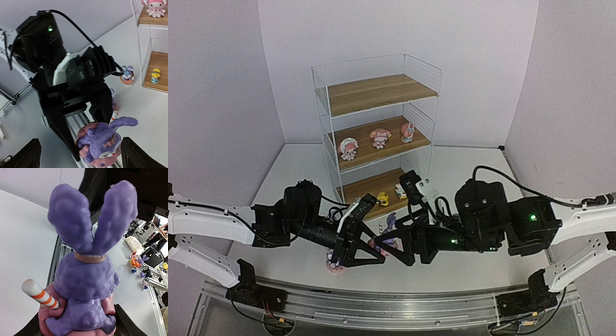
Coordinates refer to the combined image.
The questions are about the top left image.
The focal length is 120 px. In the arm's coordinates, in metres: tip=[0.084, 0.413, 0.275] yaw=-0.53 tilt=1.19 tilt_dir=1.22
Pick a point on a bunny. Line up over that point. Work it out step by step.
Bunny: pixel (103, 143)
Going straight down, the gripper lands at: (90, 149)
Error right in the picture: about 0.014 m
Error up in the picture: about 0.004 m
Picture right, in the arm's axes = (cos(yaw), sin(yaw)) = (cos(-0.53), sin(-0.53)) = (0.863, -0.506)
Picture up, in the arm's axes = (-sin(yaw), cos(yaw)) = (0.506, 0.863)
Move = error right * picture right + error up * picture up = 0.014 * (0.863, -0.506) + 0.004 * (0.506, 0.863) = (0.014, -0.004) m
New position = tip + move = (0.084, 0.413) + (0.014, -0.004) = (0.098, 0.409) m
Length of the move = sqrt(0.014^2 + (-0.004)^2) = 0.015 m
Lined up before moving (within 0.02 m)? 0.015 < 0.02, so yes
